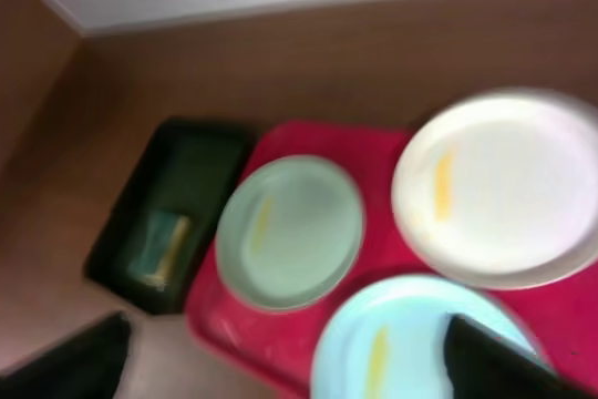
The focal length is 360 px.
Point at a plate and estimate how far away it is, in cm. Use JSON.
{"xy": [291, 223], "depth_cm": 44.1}
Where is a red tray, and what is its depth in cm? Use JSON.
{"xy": [579, 311], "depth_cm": 29.0}
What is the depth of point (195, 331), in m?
0.431
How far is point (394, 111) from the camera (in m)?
0.449
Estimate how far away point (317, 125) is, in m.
0.471
